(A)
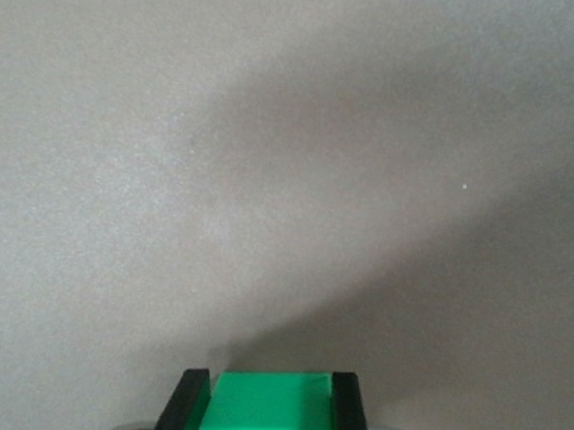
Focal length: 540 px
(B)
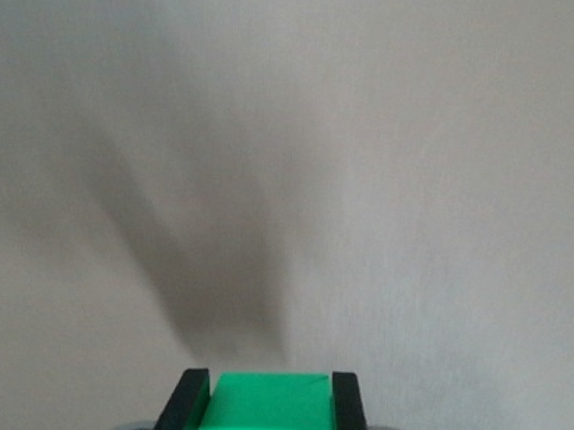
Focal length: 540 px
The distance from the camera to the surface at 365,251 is 20.8 centimeters.
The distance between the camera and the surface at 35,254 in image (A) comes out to 17.6 centimeters.
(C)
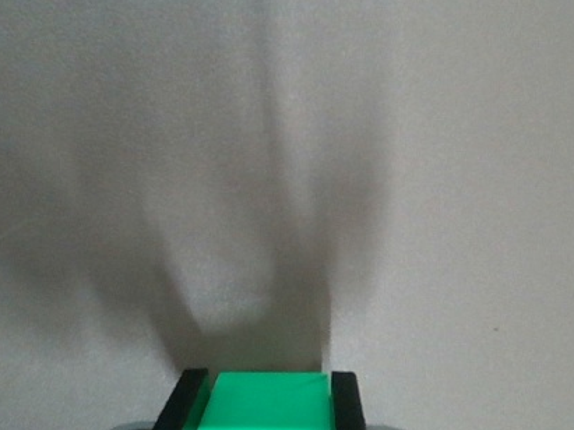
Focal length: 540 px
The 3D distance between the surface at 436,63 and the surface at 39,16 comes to 10.8 centimeters.
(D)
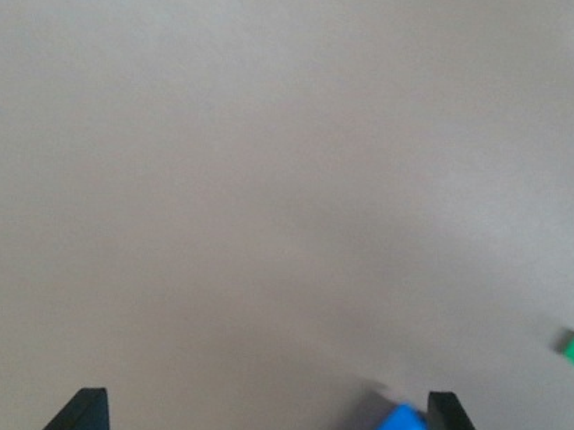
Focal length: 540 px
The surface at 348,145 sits 60.5 centimeters from the camera.
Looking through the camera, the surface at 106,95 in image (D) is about 59.3 centimeters away.
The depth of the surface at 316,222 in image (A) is 16.8 centimeters.
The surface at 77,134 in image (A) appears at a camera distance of 17.0 centimeters.
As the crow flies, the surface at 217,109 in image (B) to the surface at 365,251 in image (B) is 7.7 centimeters.
